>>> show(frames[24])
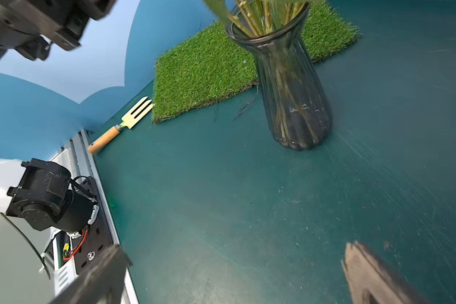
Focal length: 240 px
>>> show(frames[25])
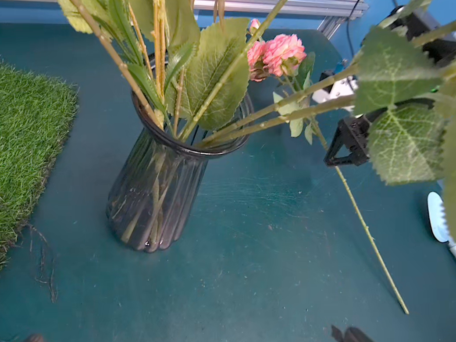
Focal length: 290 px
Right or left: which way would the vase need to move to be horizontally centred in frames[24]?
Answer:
left
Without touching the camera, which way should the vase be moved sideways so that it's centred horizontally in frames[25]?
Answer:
right
